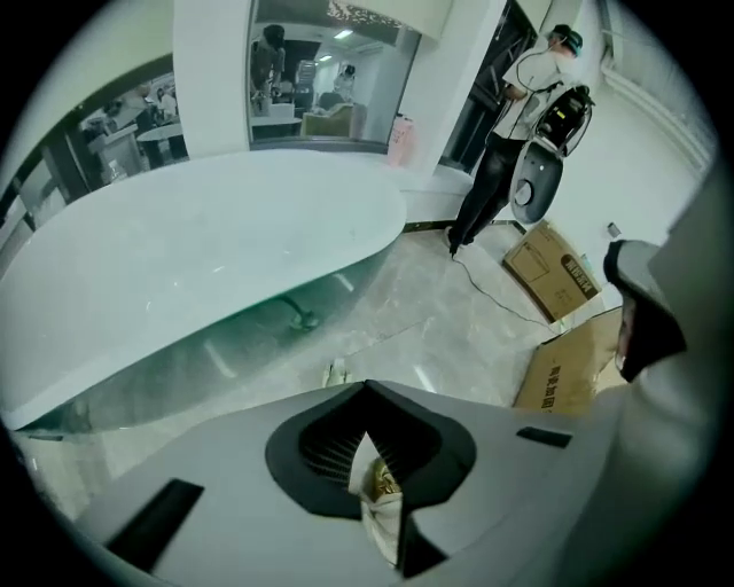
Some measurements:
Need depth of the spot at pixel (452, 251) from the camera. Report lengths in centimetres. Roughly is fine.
112 cm
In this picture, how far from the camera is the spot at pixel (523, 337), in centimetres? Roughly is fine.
97 cm
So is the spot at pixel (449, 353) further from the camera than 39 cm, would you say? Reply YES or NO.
YES
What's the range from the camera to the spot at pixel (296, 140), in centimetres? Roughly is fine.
66 cm
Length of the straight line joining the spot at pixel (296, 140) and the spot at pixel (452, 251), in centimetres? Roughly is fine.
115 cm
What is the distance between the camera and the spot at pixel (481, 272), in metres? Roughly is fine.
1.20 m
